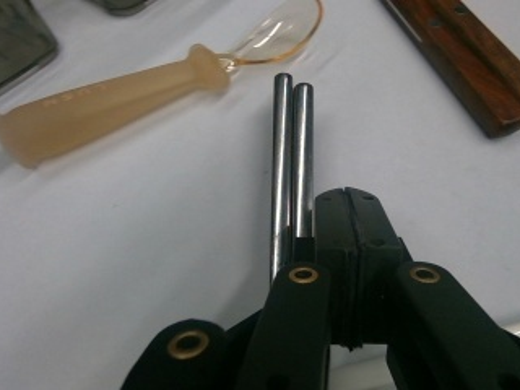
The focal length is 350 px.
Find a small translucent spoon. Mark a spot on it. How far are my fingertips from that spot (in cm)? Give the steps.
Where the fingertips would meet: at (342, 217), depth ≈ 11.4 cm
Small translucent spoon: at (59, 122), depth ≈ 12.2 cm
Ahead = object depth − fingertip depth = 12.2 − 11.4 = 0.8 cm
Right of the fingertips ≈ -9.8 cm
Down from the fingertips ≈ -3.2 cm
Distance = √(ahead² + right² + down²) = √(0.8² + (-9.8)² + (-3.2)²) = 10.3 cm
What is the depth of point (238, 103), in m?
0.149
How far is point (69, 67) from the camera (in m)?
0.152
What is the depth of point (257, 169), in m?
0.135
